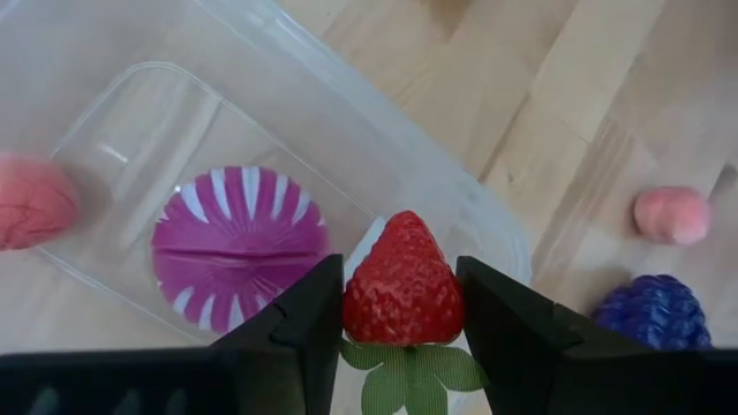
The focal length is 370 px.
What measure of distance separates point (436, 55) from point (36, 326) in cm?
19.0

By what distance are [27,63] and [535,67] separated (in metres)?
0.211

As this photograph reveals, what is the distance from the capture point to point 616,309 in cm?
18.1

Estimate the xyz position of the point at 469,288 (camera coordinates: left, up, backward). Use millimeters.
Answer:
(-24, -19, -93)

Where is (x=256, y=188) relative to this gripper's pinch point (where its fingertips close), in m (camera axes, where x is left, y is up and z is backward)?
(0.045, 0.026, -0.004)

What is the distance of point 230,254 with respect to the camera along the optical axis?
0.109m

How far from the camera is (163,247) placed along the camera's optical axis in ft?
0.356

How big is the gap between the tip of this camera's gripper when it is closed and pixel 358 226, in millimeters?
57

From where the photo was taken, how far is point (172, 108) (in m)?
0.140

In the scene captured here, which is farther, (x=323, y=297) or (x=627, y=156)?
(x=627, y=156)

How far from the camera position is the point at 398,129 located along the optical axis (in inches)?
6.55

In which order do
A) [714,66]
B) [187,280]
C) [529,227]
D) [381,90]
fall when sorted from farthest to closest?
1. [714,66]
2. [529,227]
3. [381,90]
4. [187,280]

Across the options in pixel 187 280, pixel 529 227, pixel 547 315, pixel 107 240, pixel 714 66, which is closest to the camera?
pixel 547 315

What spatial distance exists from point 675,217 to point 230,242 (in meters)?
0.209

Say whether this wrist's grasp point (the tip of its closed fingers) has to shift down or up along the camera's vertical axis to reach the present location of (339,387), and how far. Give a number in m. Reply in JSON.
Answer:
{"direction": "down", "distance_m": 0.058}

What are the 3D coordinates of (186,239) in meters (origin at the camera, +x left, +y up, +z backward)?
(0.054, -0.008, -0.108)

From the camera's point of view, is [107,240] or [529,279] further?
[529,279]

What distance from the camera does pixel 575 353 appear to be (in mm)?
55

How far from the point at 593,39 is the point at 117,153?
0.757 ft

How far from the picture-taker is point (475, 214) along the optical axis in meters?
0.179

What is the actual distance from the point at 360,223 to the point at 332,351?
8.5 cm

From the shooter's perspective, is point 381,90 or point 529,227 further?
point 529,227

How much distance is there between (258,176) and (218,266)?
0.097 feet

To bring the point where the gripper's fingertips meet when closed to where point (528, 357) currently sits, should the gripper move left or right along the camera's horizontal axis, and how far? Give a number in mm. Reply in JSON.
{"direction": "right", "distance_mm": 18}

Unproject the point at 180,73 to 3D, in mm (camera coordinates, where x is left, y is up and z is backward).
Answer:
(73, 52, -140)

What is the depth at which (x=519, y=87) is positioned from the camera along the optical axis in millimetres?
184

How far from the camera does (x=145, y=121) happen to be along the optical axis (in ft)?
0.451
